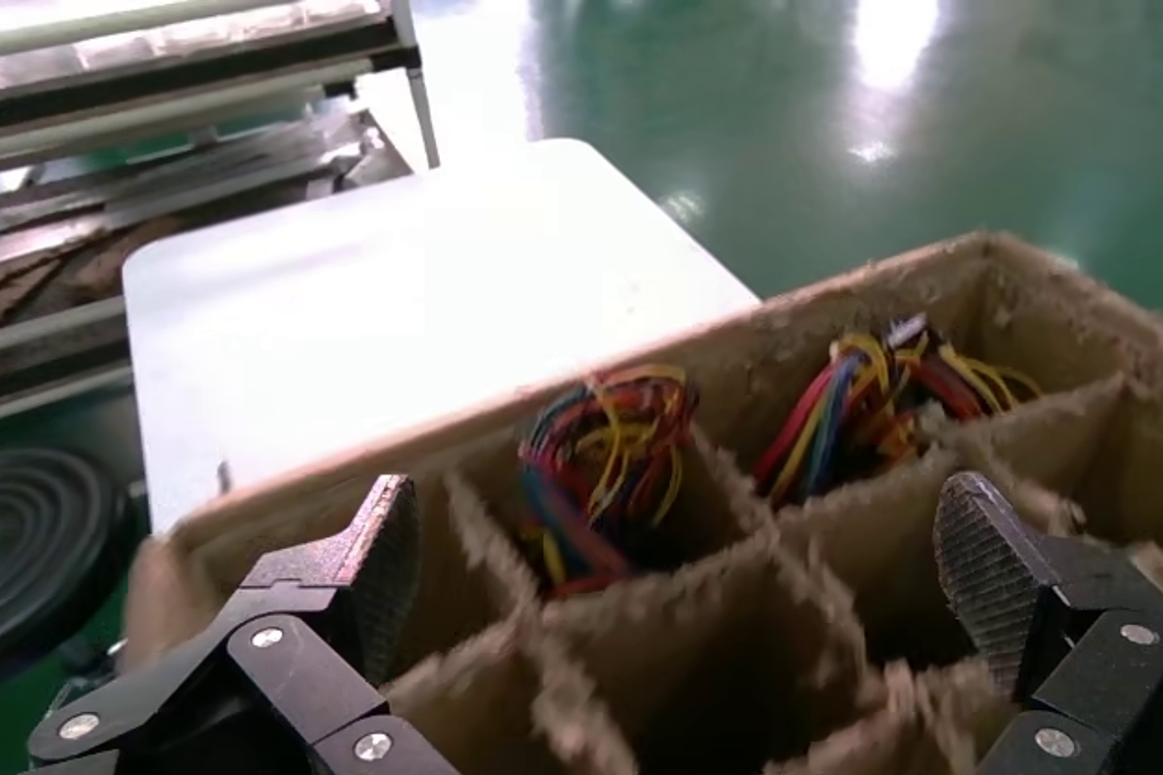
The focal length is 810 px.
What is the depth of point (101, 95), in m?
1.057
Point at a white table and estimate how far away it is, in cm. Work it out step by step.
Position in the image: (388, 279)
Opposite edges: (138, 395), (656, 206)
Size in pixels = sqrt((656 - 138)^2 + (395 - 206)^2) = 551 px
Physical size: about 58.5 cm
Distance = focal length * physical size / size in pixels = 810 * 58.5 / 551 = 86.0 cm
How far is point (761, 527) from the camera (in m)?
0.301
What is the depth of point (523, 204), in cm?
97.4
